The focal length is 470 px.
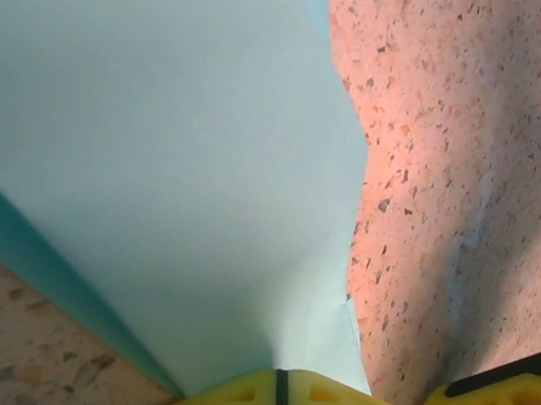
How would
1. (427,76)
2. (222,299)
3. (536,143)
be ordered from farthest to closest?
1. (536,143)
2. (427,76)
3. (222,299)

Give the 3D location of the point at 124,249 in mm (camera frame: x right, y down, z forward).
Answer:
(-20, 7, 65)

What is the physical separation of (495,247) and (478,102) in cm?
6.3

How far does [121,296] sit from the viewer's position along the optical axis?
66 millimetres

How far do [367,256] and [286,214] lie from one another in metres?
0.032

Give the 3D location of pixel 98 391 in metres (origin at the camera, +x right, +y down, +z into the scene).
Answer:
(-0.025, 0.027, 0.066)

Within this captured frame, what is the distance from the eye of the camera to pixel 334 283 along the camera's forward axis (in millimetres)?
101

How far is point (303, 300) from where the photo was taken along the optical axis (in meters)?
0.095

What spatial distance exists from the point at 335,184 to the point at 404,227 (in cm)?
3.4

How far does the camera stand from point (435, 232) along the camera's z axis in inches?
5.18

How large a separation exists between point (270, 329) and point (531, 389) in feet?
0.302

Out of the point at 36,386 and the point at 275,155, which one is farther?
the point at 275,155

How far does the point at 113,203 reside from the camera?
2.46 inches

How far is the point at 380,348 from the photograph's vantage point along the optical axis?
0.125 metres

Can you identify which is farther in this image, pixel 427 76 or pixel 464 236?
pixel 464 236

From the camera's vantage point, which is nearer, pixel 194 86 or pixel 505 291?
pixel 194 86

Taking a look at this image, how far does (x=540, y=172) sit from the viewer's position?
0.611 ft

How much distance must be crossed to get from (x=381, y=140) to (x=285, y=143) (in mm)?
30

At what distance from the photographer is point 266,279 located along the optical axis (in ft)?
0.282

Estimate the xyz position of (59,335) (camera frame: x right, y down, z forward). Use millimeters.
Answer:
(-27, 17, 61)

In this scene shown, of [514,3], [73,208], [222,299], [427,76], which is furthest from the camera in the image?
[514,3]

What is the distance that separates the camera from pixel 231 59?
0.071m
